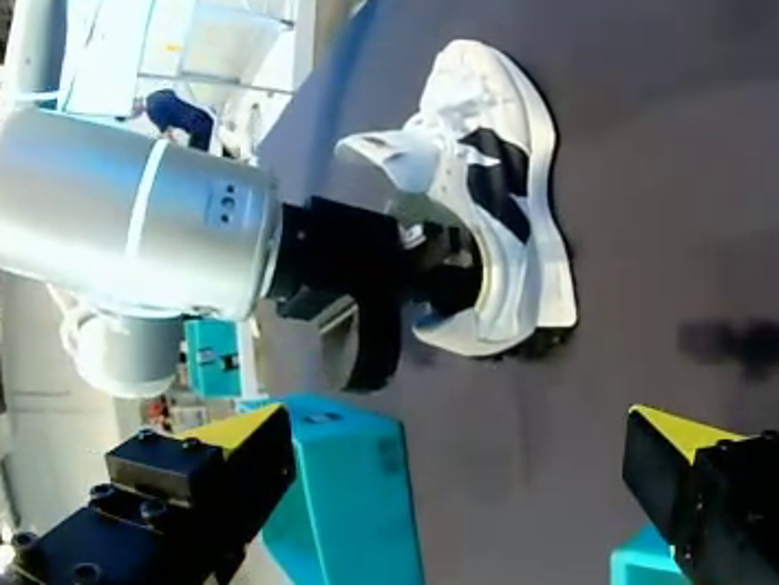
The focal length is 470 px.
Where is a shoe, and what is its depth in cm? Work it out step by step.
Pixel: (475, 151)
Opposite edges: (424, 86), (530, 336)
Size in pixels = √((530 − 424)² + (336 − 86)²) = 272 px
Physical size ≈ 22.0 cm
Distance from the camera = focal length × physical size ÷ size in pixels = 470 × 22.0 ÷ 272 = 38.0 cm
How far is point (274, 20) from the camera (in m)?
3.034
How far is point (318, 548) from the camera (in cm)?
44.9
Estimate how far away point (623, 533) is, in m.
0.306
